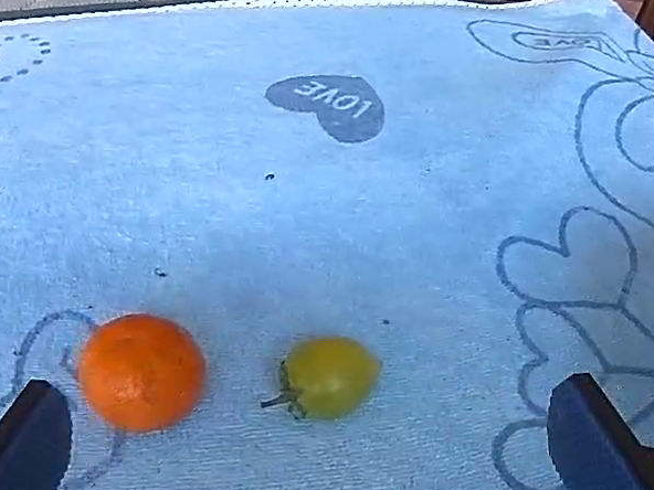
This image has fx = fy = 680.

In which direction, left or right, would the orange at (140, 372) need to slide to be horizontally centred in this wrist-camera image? Right.
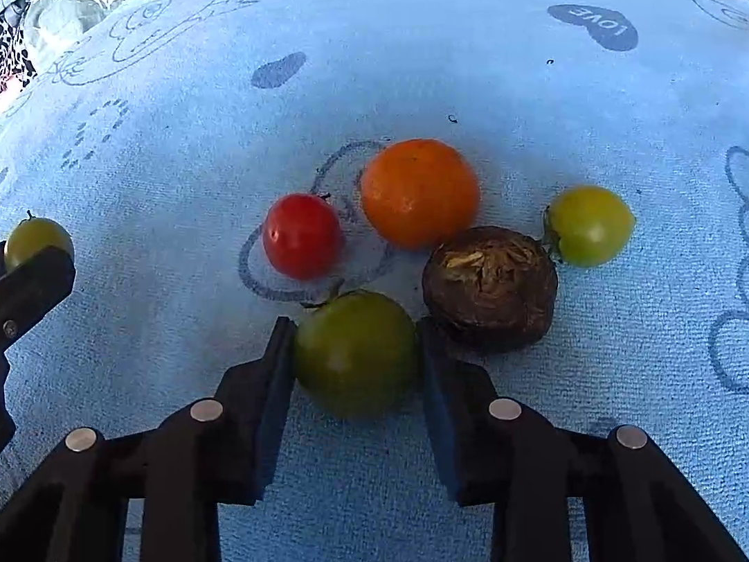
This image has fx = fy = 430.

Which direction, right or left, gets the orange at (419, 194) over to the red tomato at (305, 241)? Left.
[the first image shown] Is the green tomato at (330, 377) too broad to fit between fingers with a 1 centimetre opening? Yes.
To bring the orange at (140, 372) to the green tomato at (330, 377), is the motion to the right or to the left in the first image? Right.
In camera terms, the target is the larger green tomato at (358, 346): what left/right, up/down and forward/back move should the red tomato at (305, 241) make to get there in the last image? Right: 1.6 centimetres, down: 2.5 centimetres, back: 3.3 centimetres.
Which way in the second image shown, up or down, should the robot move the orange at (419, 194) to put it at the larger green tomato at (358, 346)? Down.
